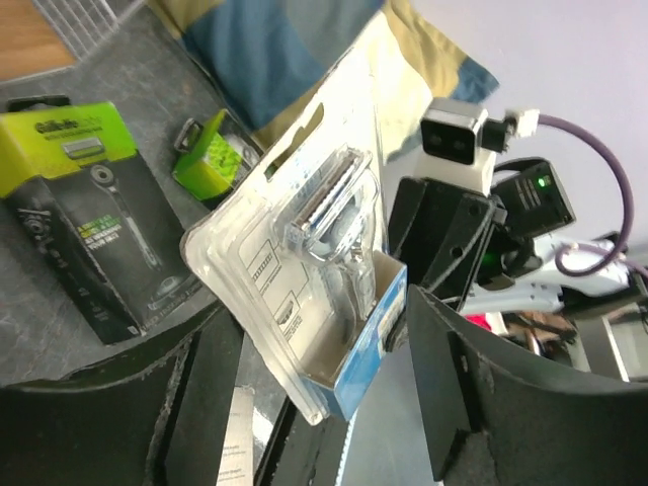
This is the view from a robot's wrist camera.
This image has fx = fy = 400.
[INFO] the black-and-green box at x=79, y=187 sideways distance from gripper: 19 cm left
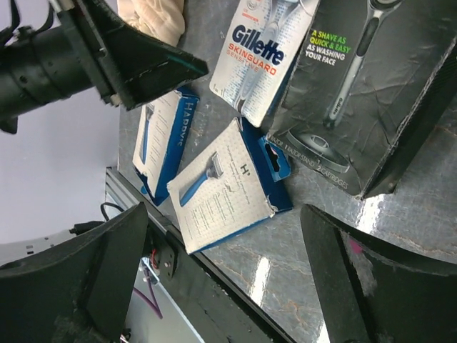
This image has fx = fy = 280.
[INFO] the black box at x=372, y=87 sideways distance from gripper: 10 cm right
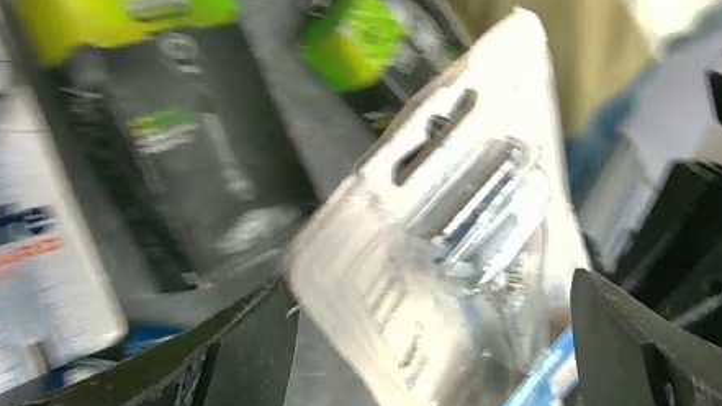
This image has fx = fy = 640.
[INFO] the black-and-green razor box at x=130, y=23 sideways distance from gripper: 16 cm left
